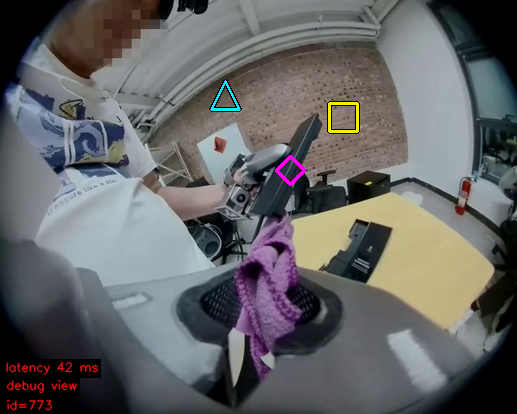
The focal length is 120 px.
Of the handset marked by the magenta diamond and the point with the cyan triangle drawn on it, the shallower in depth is the handset marked by the magenta diamond.
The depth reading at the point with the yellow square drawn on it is 4 feet.
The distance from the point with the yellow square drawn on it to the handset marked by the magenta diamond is 7 feet.
